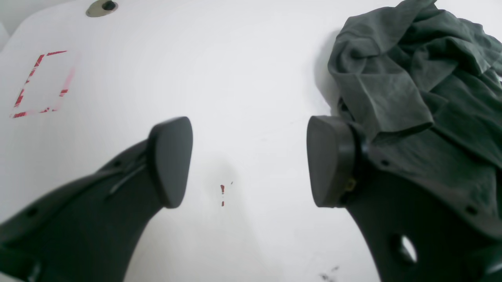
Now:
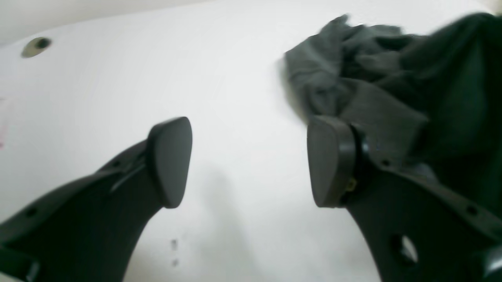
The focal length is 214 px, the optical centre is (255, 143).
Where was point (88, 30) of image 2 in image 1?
out of view
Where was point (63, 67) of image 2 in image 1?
[127, 29]
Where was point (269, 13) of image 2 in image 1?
out of view
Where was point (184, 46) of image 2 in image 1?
[238, 16]
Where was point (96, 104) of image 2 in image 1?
[156, 63]
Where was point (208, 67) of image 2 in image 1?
[260, 37]
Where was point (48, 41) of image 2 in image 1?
[113, 4]
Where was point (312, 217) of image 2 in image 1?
hidden
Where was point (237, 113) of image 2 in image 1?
[288, 82]
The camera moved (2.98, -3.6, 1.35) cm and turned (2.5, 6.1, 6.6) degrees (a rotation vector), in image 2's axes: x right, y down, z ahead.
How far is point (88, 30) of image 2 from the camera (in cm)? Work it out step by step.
Same point in image 1: out of view, so can't triangulate
Estimated depth ≈ 45.8 cm
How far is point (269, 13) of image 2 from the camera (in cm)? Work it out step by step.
Same point in image 1: out of view, so can't triangulate
Estimated depth ≈ 45.7 cm
